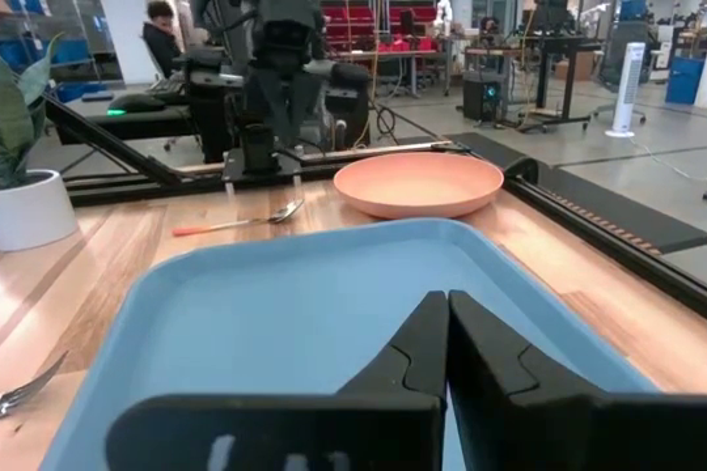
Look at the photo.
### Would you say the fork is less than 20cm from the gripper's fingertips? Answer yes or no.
No.

